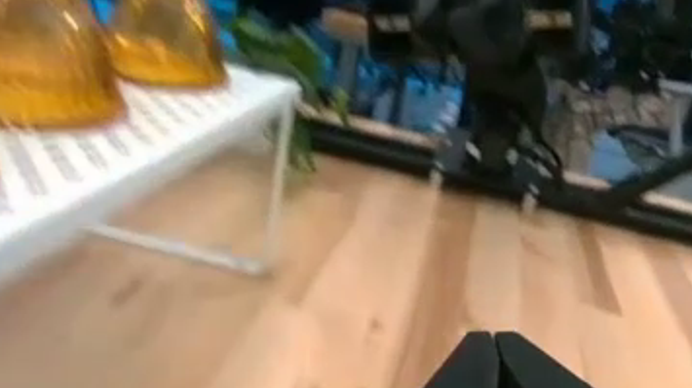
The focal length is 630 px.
Figure out the depth difference between the spot at pixel [605, 346] and the closer spot at pixel [449, 387]
A: 37.9 cm
B: 55.5 cm
=> A
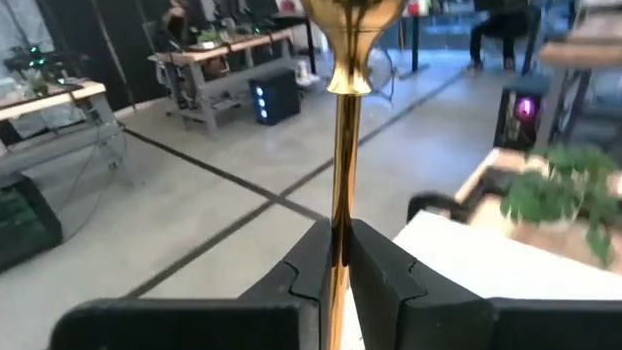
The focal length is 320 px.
Figure out the depth difference between the spot at pixel [436, 42] and the closer spot at pixel [530, 12]
A: 114.7 cm
B: 216.1 cm
=> A
